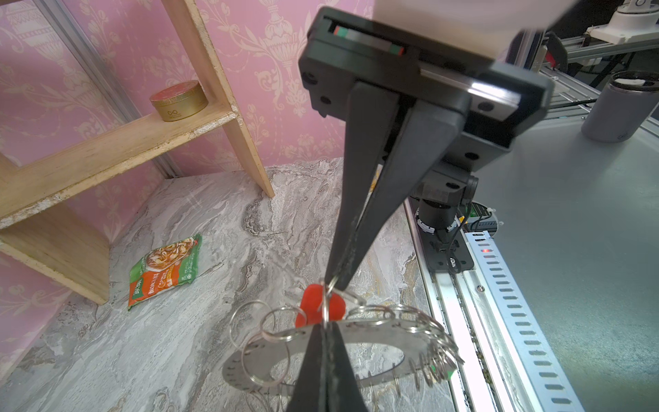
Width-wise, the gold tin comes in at 9.2 centimetres.
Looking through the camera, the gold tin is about 44.7 centimetres away.
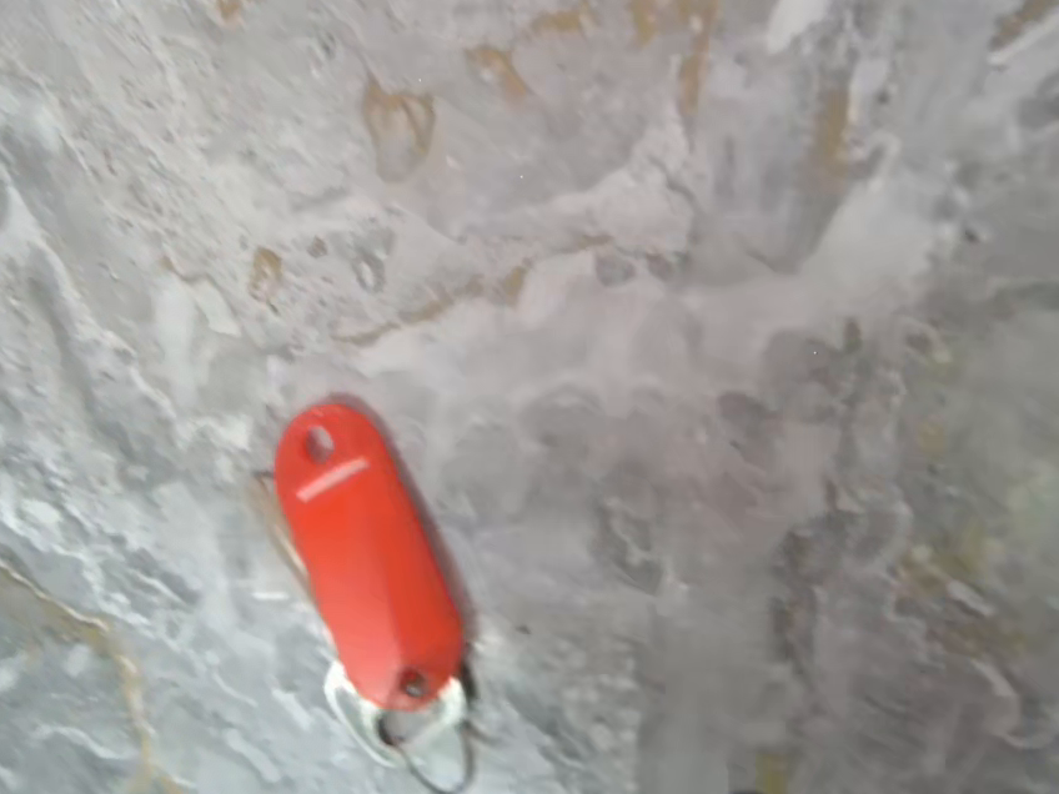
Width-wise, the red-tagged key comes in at 2.2 centimetres.
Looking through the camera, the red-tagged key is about 13.6 centimetres away.
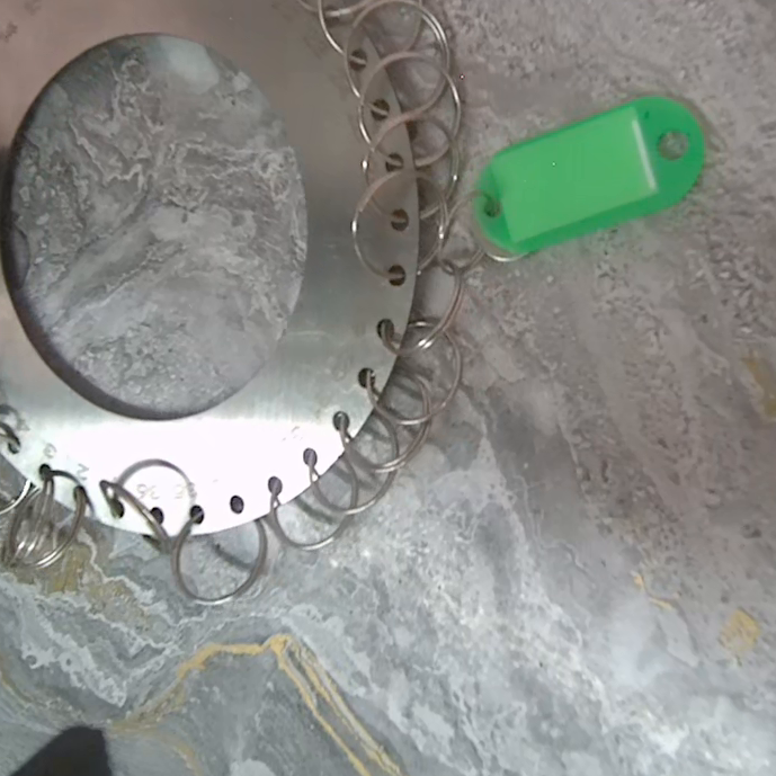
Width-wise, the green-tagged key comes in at 2.2 centimetres.
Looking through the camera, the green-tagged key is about 15.8 centimetres away.
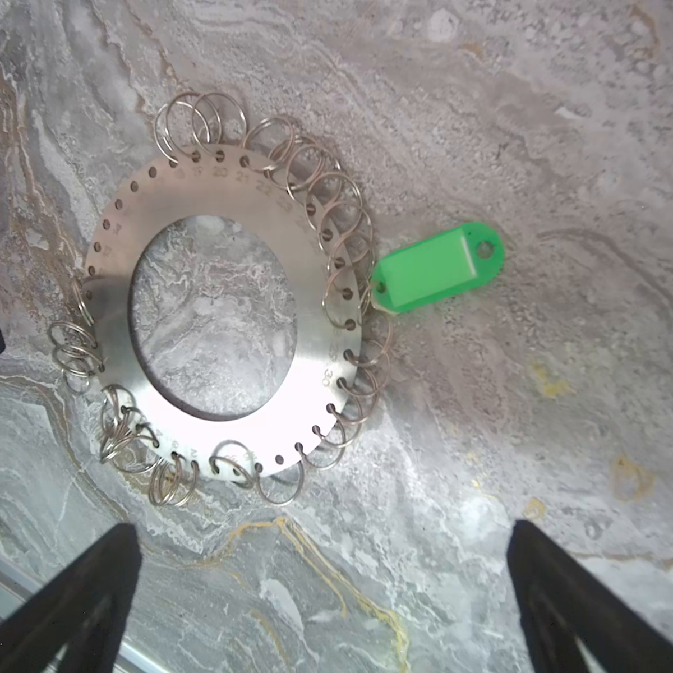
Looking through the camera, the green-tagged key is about 14.1 centimetres away.
